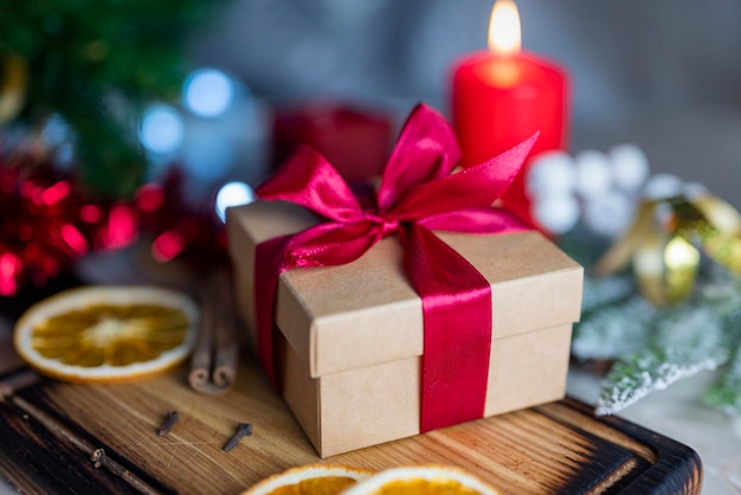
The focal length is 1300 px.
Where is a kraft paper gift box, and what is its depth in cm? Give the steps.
Position in the image: (384, 326)
Edges: (249, 326), (568, 329)
Apparent size = √((568 − 249)² + (329 − 326)²) = 319 px
Physical size ≈ 10.7 cm
Depth = focal length × physical size ÷ apparent size = 1300 × 10.7 ÷ 319 = 43.6 cm
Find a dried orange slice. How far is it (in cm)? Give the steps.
Position in the image: (107, 333)
Edges: (14, 340), (197, 326)
Apparent size = √((197 − 14)² + (340 − 326)²) = 184 px
Physical size ≈ 7.0 cm
Depth = focal length × physical size ÷ apparent size = 1300 × 7.0 ÷ 184 = 49.5 cm
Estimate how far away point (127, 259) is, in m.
0.58
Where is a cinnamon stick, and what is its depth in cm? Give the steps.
Position in the image: (216, 339)
Edges: (212, 394), (220, 270)
Apparent size = √((220 − 212)² + (394 − 270)²) = 124 px
Physical size ≈ 4.7 cm
Depth = focal length × physical size ÷ apparent size = 1300 × 4.7 ÷ 124 = 49.3 cm
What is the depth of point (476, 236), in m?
0.46
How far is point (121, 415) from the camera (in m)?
0.46
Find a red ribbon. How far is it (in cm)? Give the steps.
Position in the image: (425, 254)
Edges: (307, 147), (482, 415)
Apparent size = √((482 − 307)² + (415 − 147)²) = 320 px
Physical size ≈ 11.2 cm
Depth = focal length × physical size ÷ apparent size = 1300 × 11.2 ÷ 320 = 45.5 cm
